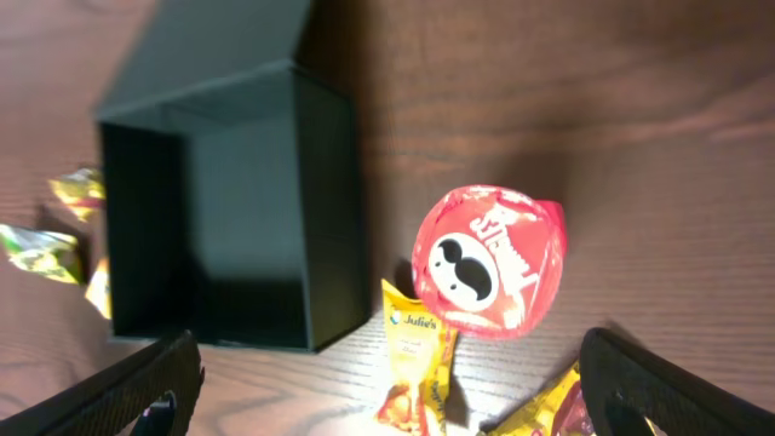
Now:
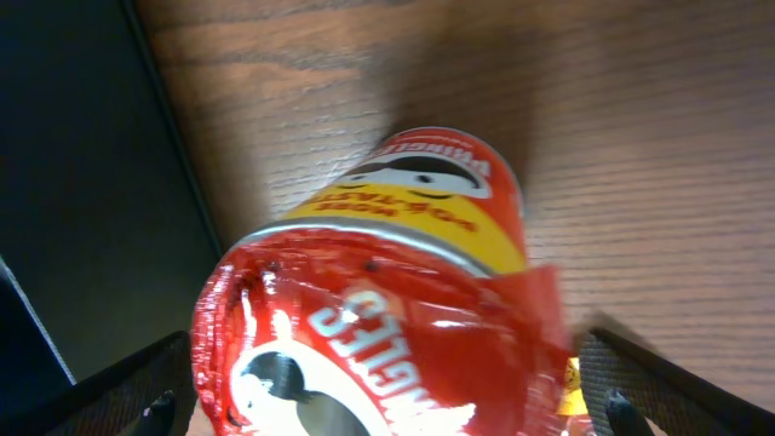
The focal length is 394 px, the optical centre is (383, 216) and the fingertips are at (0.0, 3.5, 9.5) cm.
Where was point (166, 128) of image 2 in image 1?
[357, 187]
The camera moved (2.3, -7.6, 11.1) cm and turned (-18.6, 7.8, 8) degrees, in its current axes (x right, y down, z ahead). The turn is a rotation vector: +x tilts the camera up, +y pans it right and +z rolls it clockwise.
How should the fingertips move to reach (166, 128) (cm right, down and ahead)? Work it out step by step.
Match in image 1: (357, 187)
Lens distortion: small
With the camera's turn undone = (357, 187) rotated by (18.6, -7.8, -8) degrees = (284, 57)
Disparity in x = 284 - 166 = 118 px
Pixels from centre = 284 - 383 = -99 px
Depth = (focal length * move right - pixels from centre * move ahead) / disparity = (394 * 2.3 - (-99) * 11.1) / 118 = (906.2 - (-1098.9)) / 118 = 2005.1 / 118 = 17.0 cm
Right of the camera = (x - centre x) * depth / focal length = (166 - 383) * 17.0 / 394 = -9.4 cm
Down from the camera = (y - centre y) * depth / focal length = (128 - 216) * 17.0 / 394 = -3.8 cm
Offset = (right, down, depth) - fingertips = (-9.4, -3.8, 17.0) - (0.0, 3.5, 9.5) = (-9.4, -7.3, 7.5) cm
Between the fingers? no
